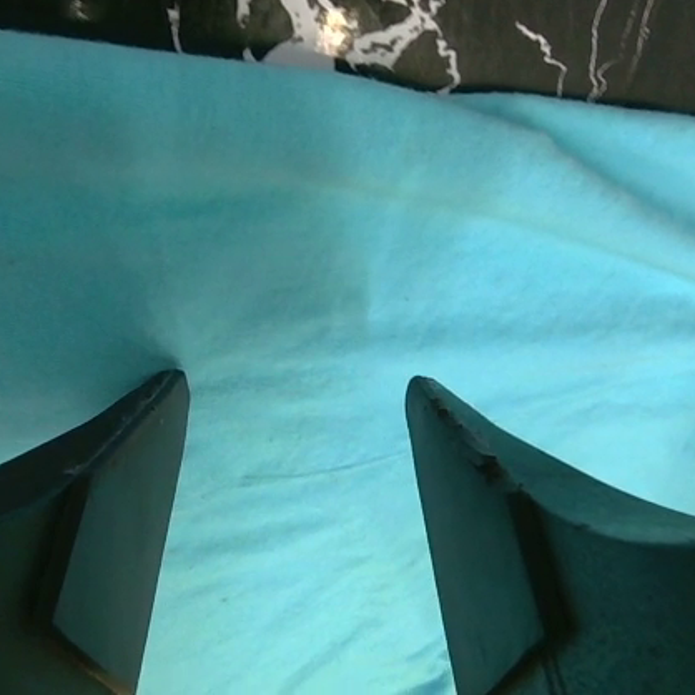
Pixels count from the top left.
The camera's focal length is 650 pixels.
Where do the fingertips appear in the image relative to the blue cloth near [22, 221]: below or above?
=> below
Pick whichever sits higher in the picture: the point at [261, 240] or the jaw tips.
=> the point at [261, 240]
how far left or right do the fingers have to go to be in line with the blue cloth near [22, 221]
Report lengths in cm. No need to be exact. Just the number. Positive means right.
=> -5
